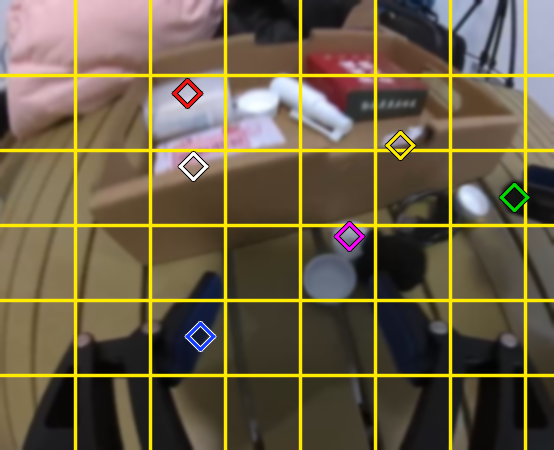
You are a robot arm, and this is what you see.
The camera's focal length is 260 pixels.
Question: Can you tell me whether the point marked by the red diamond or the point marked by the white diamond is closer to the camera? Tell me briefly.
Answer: It's the point marked by the white diamond.

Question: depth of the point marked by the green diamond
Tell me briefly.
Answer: It's 94 mm away.

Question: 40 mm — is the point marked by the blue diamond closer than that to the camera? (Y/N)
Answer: N

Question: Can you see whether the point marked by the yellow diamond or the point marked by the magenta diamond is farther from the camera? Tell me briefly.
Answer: The point marked by the magenta diamond lies farther out.

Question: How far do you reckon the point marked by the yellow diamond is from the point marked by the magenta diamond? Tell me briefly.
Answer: Straight line: 61 mm.

